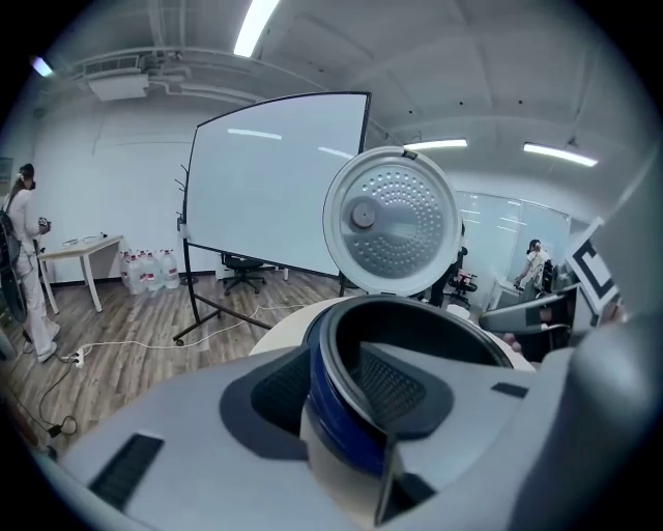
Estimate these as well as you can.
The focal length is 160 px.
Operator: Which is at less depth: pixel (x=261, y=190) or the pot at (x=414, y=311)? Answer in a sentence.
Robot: In this photo, of pixel (x=261, y=190) and the pot at (x=414, y=311), the one closer to the camera is the pot at (x=414, y=311).
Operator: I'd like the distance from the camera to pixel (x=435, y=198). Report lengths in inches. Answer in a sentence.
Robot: From where the picture was taken, pixel (x=435, y=198) is about 9.8 in away.
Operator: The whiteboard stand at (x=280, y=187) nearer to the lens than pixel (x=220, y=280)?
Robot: Yes
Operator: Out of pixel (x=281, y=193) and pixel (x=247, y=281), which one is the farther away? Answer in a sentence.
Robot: As for pixel (x=281, y=193) and pixel (x=247, y=281), the farther away is pixel (x=247, y=281).
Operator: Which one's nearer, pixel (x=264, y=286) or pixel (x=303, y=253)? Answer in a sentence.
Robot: In the depth comparison of pixel (x=264, y=286) and pixel (x=303, y=253), the closer one is pixel (x=303, y=253).
